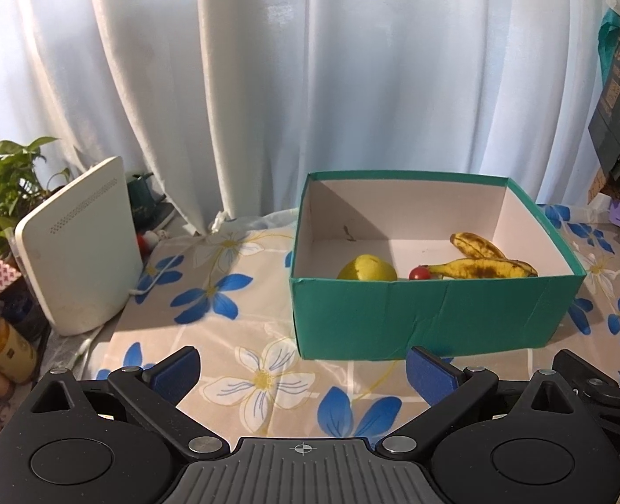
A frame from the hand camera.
The real-world distance between the surface at 41,281 and the surface at 114,64 is approximately 32.0 cm.
The z-distance from the camera to the surface at 570,265 is 25.8 cm.
Out of the surface at 431,452 and the surface at 114,64, closest to the camera is the surface at 431,452.
